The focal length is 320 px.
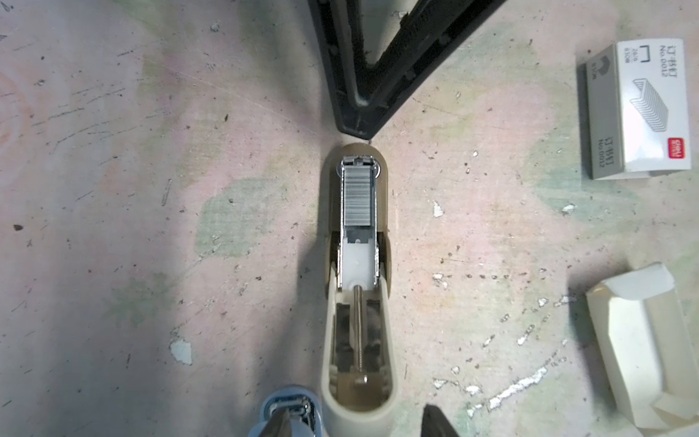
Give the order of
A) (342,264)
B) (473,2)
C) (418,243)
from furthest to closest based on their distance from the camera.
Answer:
1. (418,243)
2. (342,264)
3. (473,2)

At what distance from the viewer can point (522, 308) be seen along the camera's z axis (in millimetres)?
150

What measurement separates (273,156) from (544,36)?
14.4 centimetres

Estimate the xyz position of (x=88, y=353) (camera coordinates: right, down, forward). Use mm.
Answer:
(-125, 61, 152)

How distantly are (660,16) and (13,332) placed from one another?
0.345 meters

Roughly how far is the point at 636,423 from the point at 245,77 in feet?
0.759

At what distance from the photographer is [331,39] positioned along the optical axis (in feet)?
0.287

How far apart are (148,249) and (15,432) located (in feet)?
0.337

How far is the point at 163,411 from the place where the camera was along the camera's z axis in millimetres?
149

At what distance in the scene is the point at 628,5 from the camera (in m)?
0.160

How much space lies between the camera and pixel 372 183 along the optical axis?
5.51 inches

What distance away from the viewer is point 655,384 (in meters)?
0.137

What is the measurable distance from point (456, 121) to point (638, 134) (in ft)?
0.250

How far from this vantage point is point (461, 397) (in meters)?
0.147

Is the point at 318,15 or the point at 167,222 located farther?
the point at 167,222

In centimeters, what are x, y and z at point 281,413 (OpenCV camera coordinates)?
(-2.0, 5.3, 9.1)

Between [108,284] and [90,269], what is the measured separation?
0.011 meters

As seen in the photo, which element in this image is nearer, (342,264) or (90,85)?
(342,264)

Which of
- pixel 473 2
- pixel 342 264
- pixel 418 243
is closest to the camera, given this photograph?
pixel 473 2

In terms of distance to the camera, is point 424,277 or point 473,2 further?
point 424,277

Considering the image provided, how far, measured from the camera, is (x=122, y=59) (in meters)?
0.162

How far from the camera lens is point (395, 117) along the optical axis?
0.157m

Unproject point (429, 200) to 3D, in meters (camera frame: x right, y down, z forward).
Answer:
(0.039, -0.007, 0.154)
